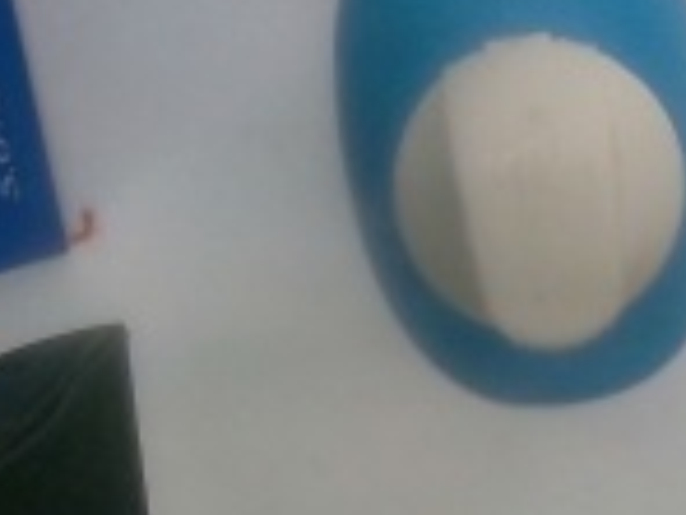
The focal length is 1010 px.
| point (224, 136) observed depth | 31 centimeters |
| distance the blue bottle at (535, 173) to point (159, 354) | 23 centimeters |
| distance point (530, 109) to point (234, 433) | 23 centimeters |
